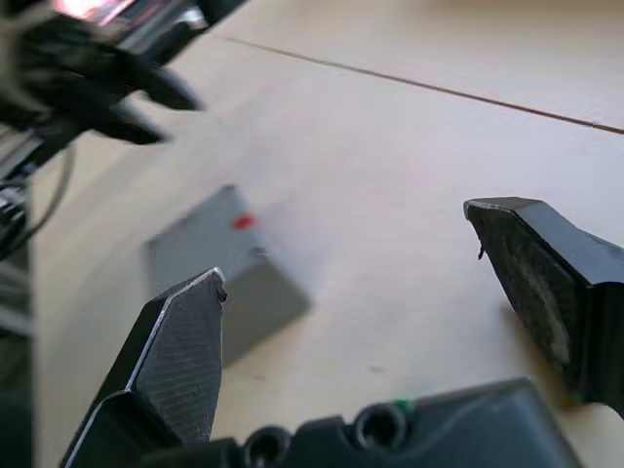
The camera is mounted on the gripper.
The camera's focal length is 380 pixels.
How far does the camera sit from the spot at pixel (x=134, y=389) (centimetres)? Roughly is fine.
6
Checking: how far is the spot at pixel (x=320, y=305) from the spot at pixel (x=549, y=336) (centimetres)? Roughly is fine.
14
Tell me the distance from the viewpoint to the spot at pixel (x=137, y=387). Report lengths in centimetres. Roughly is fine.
6
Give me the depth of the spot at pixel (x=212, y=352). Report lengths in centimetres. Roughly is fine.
9
